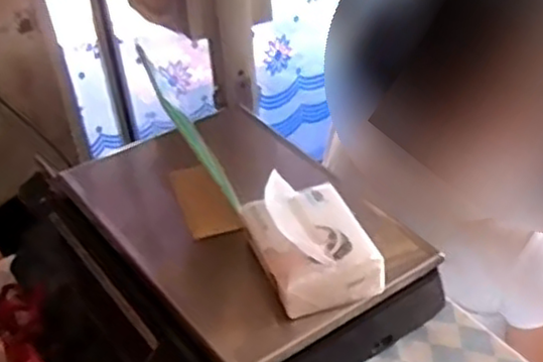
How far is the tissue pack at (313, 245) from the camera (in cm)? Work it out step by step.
Endpoints: (275, 169), (345, 307)
Real size ≈ 13.5 cm
Size in pixels = √((345 - 275)² + (307 - 169)²) = 155 px
Focal length ≈ 710 px
Depth = focal length · real size / size in pixels = 710 · 13.5 / 155 = 61.8 cm
